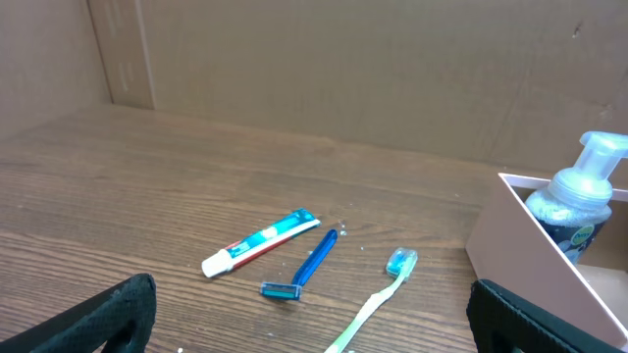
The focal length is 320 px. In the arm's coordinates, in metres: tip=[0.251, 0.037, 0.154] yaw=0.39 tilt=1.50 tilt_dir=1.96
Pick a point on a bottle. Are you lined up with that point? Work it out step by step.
Bottle: pixel (567, 205)
Spot straight below the gripper: below the image
Offset right in the image ≈ 0.232 m
Offset up in the image ≈ 0.168 m
Image right, in the arm's axes = (cos(yaw), sin(yaw)) = (cos(0.39), sin(0.39)) = (0.925, 0.380)
Image up, in the arm's axes = (-sin(yaw), cos(yaw)) = (-0.380, 0.925)
Move = offset right × image right + offset up × image up = 0.232 × (0.925, 0.380) + 0.168 × (-0.380, 0.925) = (0.151, 0.244) m
Target = tip + move = (0.251, 0.037) + (0.151, 0.244) = (0.402, 0.281) m
Length of the move = √(0.151² + 0.244²) = 0.287 m
Lined up (within 0.02 m)? 0.287 ≥ 0.02, so no
